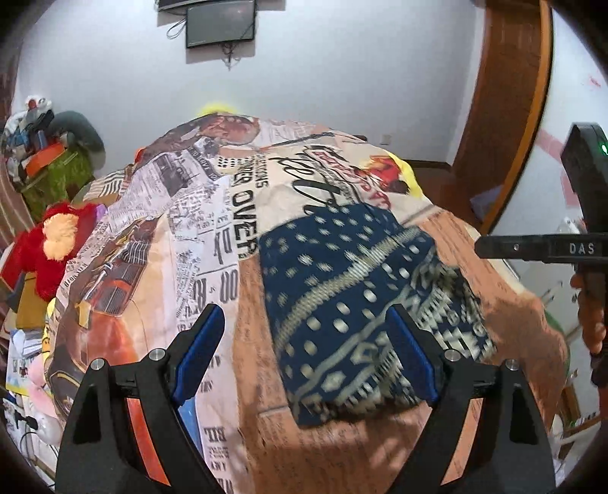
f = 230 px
(1) Give an estimate of the distance between the printed bedspread @ [213, 236] and the point at [374, 79]. In mm, please. Roughly is fine. Tell me briefly.
Solution: Roughly 1641 mm in a straight line.
(2) Give me the range from the camera to the printed bedspread @ [213, 236]. In mm, please. Roughly is fine. Tell me briefly.
Solution: 386 mm.
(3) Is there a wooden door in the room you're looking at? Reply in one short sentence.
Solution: Yes, there is a brown wooden door on the right.
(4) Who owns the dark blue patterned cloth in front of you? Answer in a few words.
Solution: Can't tell from the photo.
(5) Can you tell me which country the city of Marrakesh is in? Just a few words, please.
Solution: Morocco
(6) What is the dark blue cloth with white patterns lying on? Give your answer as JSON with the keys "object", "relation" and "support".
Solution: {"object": "dark blue patterned cloth", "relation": "on", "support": "bed with a printed cover"}
(7) distance from camera to the point at [247, 216] (mm)? Roughly is fine. Tell me briefly.
Solution: Somewhere near 393 mm.
